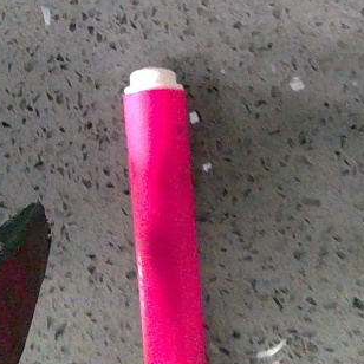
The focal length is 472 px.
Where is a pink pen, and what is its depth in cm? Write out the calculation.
Location: (167, 274)
Endpoints: (134, 233), (195, 228)
Span in pixels = √((195 − 134)² + (233 − 228)²) = 61 px
True span ≈ 1.5 cm
Depth = focal length × true span / span in pixels = 472 × 1.5 / 61 = 11.6 cm
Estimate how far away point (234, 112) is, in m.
0.124
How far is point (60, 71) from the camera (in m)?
0.128
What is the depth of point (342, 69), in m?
0.123
